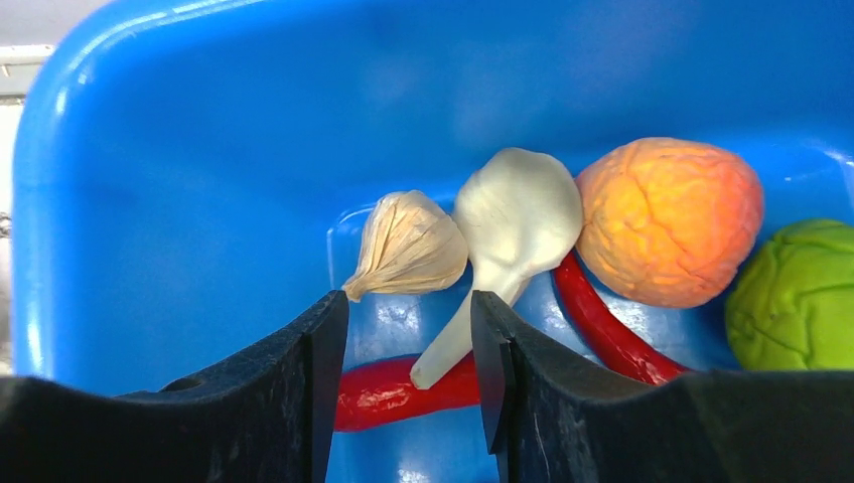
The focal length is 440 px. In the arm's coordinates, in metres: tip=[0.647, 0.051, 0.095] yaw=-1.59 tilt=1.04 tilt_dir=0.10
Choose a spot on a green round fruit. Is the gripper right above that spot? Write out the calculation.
Green round fruit: pixel (790, 302)
Going straight down, the gripper lands at: (440, 302)
Gap right in the image ≈ 0.125 m
Gap up in the image ≈ -0.003 m
Image right, in the arm's axes = (cos(yaw), sin(yaw)) = (cos(-1.59), sin(-1.59)) = (-0.019, -1.000)
Image up, in the arm's axes = (-sin(yaw), cos(yaw)) = (1.000, -0.019)
Move = gap right × image right + gap up × image up = 0.125 × (-0.019, -1.000) + (-0.003) × (1.000, -0.019) = (-0.005, -0.125) m
Target = tip + move = (0.647, 0.051) + (-0.005, -0.125) = (0.642, -0.074) m
Length of the move = √((-0.005)² + (-0.125)²) = 0.125 m
Lined up (within 0.02 m)? 0.125 ≥ 0.02, so no
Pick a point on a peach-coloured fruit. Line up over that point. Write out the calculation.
Peach-coloured fruit: pixel (671, 190)
Going straight down, the gripper lands at: (440, 302)
Gap right in the image ≈ 0.087 m
Gap up in the image ≈ 0.035 m
Image right, in the arm's axes = (cos(yaw), sin(yaw)) = (cos(-1.59), sin(-1.59)) = (-0.019, -1.000)
Image up, in the arm's axes = (-sin(yaw), cos(yaw)) = (1.000, -0.019)
Move = gap right × image right + gap up × image up = 0.087 × (-0.019, -1.000) + 0.035 × (1.000, -0.019) = (0.033, -0.088) m
Target = tip + move = (0.647, 0.051) + (0.033, -0.088) = (0.680, -0.037) m
Length of the move = √(0.033² + (-0.088)²) = 0.094 m
Lined up already (within 0.02 m)? 0.094 ≥ 0.02, so no
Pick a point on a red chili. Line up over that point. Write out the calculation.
Red chili: pixel (381, 399)
Going straight down, the gripper lands at: (440, 302)
Gap right in the image ≈ -0.020 m
Gap up in the image ≈ -0.041 m
Image right, in the arm's axes = (cos(yaw), sin(yaw)) = (cos(-1.59), sin(-1.59)) = (-0.019, -1.000)
Image up, in the arm's axes = (-sin(yaw), cos(yaw)) = (1.000, -0.019)
Move = gap right × image right + gap up × image up = -0.020 × (-0.019, -1.000) + (-0.041) × (1.000, -0.019) = (-0.041, 0.021) m
Target = tip + move = (0.647, 0.051) + (-0.041, 0.021) = (0.606, 0.072) m
Length of the move = √((-0.041)² + 0.021²) = 0.046 m
Lined up already (within 0.02 m)? 0.046 ≥ 0.02, so no
